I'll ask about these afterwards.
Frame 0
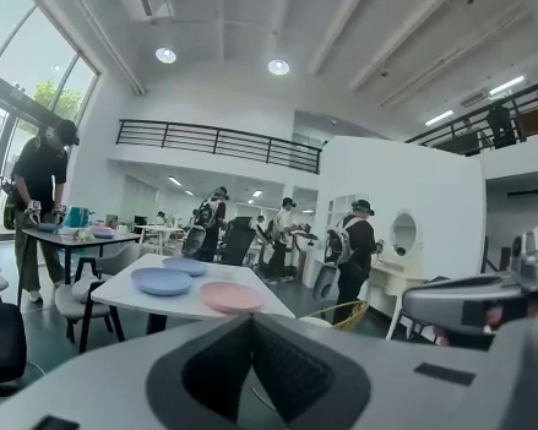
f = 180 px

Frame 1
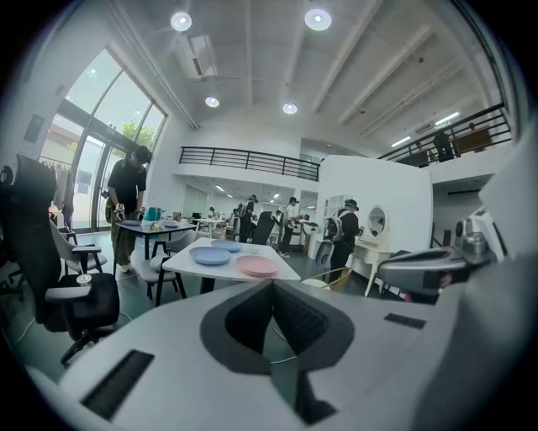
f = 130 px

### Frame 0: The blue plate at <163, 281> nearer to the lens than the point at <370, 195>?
yes

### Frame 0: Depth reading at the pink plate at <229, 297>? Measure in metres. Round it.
~0.7 meters

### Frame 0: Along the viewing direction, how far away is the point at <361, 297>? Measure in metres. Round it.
~2.8 meters

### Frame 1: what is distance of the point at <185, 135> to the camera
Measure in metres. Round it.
~4.6 meters

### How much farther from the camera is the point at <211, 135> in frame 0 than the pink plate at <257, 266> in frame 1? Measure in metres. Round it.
4.1 meters

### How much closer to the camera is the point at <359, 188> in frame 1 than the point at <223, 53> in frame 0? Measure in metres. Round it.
1.7 meters

